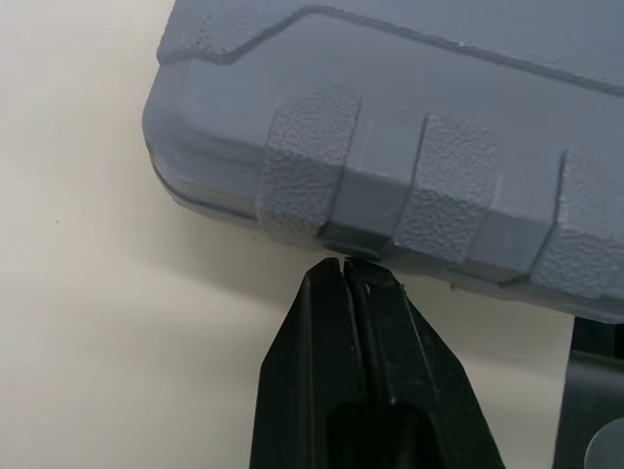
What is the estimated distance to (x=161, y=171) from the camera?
0.245 feet

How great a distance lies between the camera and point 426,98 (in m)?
0.07

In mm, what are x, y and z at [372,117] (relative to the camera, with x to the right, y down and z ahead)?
(10, -19, 67)

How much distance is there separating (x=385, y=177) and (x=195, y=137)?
3.1 cm

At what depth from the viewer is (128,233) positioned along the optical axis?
0.11 metres

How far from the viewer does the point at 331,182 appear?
6.7cm

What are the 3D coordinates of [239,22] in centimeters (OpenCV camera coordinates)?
(-1.2, -3.6, 7.0)

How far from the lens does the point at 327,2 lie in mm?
72

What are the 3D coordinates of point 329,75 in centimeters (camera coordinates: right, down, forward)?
(0.3, -2.6, 6.9)

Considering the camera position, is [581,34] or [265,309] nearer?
[581,34]

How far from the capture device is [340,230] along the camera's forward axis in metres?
0.07

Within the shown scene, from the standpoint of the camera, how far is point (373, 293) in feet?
0.23

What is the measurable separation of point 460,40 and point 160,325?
9.6cm

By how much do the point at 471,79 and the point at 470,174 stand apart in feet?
0.06

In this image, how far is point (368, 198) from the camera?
0.221ft

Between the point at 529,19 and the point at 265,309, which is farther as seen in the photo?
the point at 265,309

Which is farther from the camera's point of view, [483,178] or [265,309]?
[265,309]

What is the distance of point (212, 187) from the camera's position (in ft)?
0.23

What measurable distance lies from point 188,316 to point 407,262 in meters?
0.06

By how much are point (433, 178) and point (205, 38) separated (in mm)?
44

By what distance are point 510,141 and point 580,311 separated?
0.113 ft
